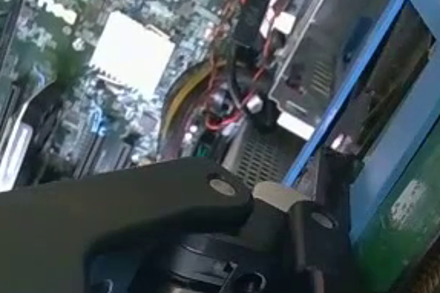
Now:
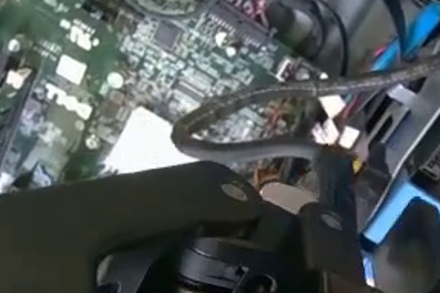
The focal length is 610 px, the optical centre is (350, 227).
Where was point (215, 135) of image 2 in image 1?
[181, 35]
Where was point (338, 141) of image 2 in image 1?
[278, 27]
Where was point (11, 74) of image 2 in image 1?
out of view
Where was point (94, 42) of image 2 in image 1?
out of view
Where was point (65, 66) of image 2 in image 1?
out of view
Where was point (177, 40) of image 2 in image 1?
out of view
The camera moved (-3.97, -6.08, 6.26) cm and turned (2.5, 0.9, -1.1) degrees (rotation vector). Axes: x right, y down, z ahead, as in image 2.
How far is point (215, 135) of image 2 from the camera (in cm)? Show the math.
Match in image 1: (181, 35)
Lens distortion: small
Corrected for the turn = (181, 35) rotated by (-2.5, -0.9, 1.1) degrees = (176, 60)
Disparity in y = 60 - 135 = -75 px
Pixels from centre = 60 - 227 = -167 px
Depth = (focal length * move down - pixels from centre * move ahead) / disparity = (610 * (-6.08) - (-167) * 6.26) / (-75) = (-3708.8 - (-1045.42)) / (-75) = -2663.38 / (-75) = 35.5 cm
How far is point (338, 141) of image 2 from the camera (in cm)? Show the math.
Match in image 1: (278, 27)
Lens distortion: small
Corrected for the turn = (278, 27) rotated by (-2.5, -0.9, 1.1) degrees = (273, 54)
Disparity in y = 54 - 141 = -87 px
Pixels from centre = 54 - 227 = -173 px
Depth = (focal length * move down - pixels from centre * move ahead) / disparity = (610 * (-6.08) - (-173) * 6.26) / (-87) = (-3708.8 - (-1082.98)) / (-87) = -2625.82 / (-87) = 30.2 cm
